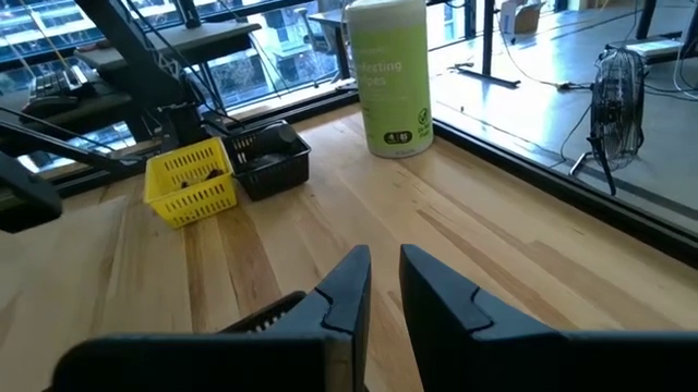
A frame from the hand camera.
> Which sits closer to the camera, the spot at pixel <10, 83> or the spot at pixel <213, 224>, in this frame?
The spot at pixel <213, 224>.
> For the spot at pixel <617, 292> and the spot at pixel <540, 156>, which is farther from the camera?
The spot at pixel <540, 156>.
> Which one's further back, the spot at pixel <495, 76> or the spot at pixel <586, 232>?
The spot at pixel <495, 76>.
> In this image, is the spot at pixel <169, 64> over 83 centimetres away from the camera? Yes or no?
No.
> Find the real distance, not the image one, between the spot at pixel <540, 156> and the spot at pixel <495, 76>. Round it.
About 144 centimetres.
